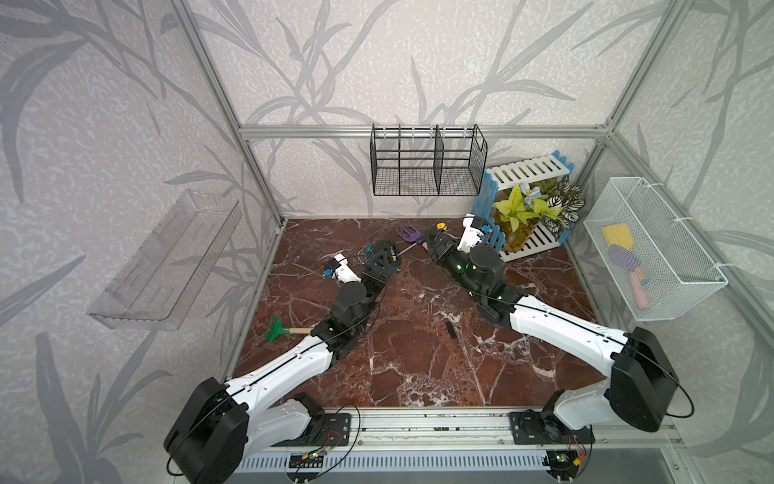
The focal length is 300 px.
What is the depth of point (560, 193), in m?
0.916
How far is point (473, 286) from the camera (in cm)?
62.7
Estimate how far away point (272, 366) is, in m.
0.496
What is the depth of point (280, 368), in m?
0.498
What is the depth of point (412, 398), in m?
0.798
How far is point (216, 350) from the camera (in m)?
0.884
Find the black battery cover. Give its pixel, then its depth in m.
(450, 330), 0.931 m
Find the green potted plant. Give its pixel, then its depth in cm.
(552, 204), 89.9 cm
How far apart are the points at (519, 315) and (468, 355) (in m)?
0.374
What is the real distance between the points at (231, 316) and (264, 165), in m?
0.531
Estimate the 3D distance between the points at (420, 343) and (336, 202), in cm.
65.5
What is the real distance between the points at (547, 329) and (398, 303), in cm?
54.4
